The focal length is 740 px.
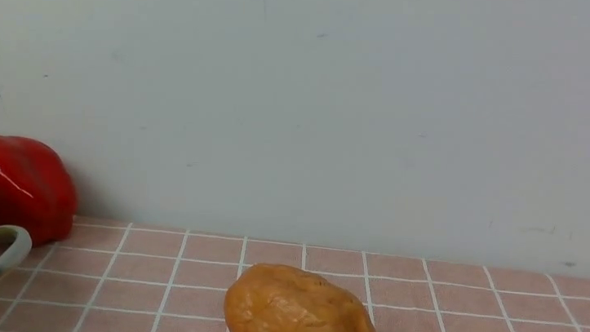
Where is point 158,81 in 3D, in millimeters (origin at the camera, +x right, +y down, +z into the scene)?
(-106, -65, 577)

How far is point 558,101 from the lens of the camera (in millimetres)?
560

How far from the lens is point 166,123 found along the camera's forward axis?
589mm

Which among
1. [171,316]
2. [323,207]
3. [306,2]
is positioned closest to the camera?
[171,316]

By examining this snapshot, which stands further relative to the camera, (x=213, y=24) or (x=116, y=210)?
(x=116, y=210)

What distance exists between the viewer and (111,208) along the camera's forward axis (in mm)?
620

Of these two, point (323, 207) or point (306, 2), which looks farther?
point (323, 207)

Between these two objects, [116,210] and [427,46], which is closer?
[427,46]

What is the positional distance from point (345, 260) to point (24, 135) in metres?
0.28

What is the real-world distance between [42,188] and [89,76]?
9.8 cm

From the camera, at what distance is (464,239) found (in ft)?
1.99

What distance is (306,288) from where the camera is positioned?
42.4 centimetres

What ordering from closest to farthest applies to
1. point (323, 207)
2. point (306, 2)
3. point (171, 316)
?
point (171, 316)
point (306, 2)
point (323, 207)

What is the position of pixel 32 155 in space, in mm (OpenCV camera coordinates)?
(-200, -8, 558)

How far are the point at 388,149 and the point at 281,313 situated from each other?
0.21m

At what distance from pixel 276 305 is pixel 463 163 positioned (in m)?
0.23

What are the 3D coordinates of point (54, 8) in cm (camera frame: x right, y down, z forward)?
(-18.2, -11.9, 56.3)

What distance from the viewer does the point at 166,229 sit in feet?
1.97

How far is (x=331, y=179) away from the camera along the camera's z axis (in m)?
0.60

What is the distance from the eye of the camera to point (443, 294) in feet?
1.80

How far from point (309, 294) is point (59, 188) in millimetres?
241

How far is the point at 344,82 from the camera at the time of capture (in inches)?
22.36

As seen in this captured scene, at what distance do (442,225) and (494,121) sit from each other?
9.2cm
